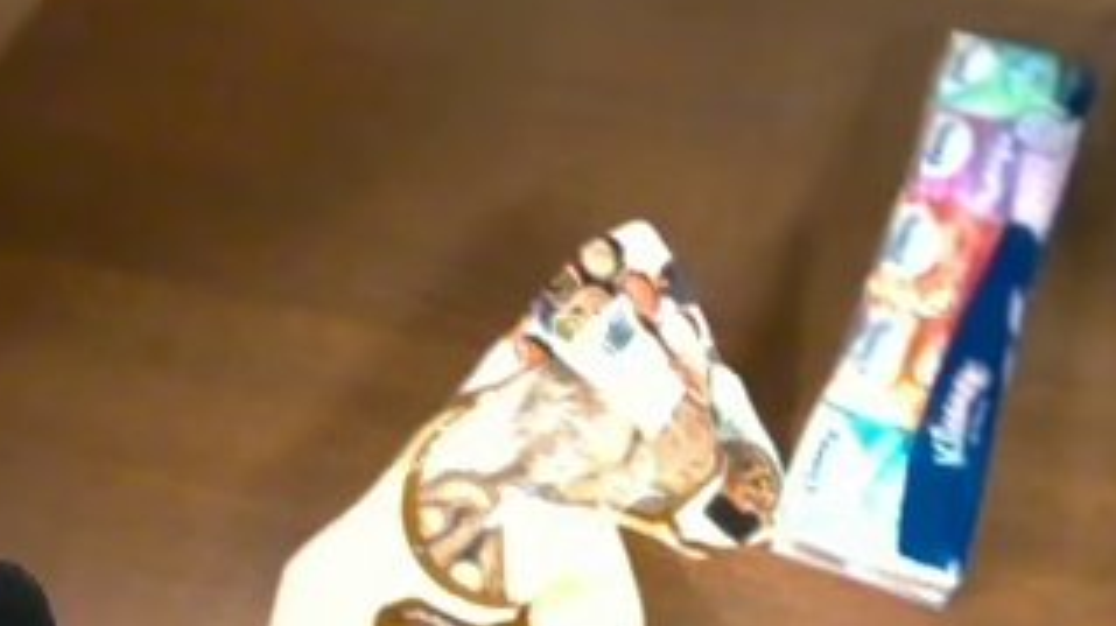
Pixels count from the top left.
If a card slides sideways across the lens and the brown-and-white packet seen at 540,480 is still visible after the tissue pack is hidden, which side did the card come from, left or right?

right

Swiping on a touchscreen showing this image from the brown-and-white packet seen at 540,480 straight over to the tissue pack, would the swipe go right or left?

right

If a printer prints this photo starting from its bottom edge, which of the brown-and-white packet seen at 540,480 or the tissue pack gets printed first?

the brown-and-white packet

